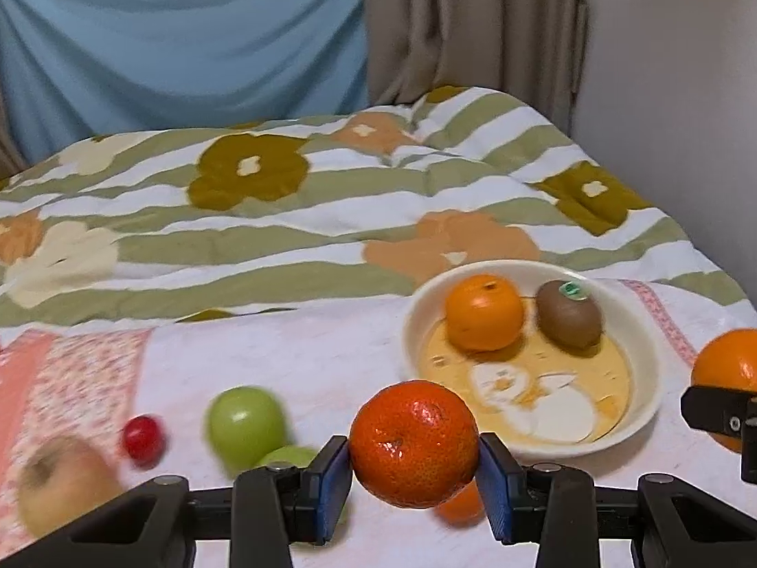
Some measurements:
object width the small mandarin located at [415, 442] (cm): 3.6
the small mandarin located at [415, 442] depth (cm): 13.6
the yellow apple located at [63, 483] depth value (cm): 22.6
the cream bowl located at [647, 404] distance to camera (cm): 32.5
